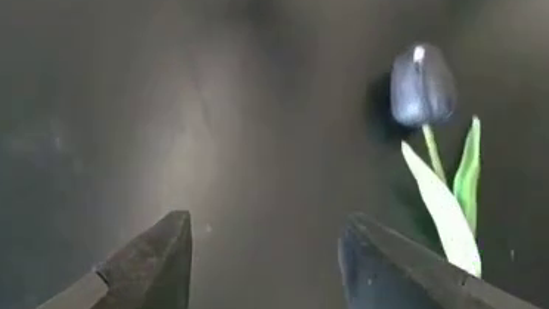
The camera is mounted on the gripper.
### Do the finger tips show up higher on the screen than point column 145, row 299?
Yes.

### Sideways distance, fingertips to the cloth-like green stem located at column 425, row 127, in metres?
0.110m right.

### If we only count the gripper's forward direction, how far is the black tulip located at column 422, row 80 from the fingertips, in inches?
6.5in.

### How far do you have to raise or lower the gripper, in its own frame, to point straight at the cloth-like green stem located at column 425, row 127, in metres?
0.029m down.

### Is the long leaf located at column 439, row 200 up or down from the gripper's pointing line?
Down.

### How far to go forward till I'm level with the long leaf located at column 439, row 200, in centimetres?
14.1cm.

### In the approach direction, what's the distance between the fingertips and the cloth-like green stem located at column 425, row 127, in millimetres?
182mm.

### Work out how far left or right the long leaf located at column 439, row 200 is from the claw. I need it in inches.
4.2in right.

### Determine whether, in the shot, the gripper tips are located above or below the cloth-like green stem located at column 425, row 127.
Below.

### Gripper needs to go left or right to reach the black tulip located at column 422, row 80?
Right.

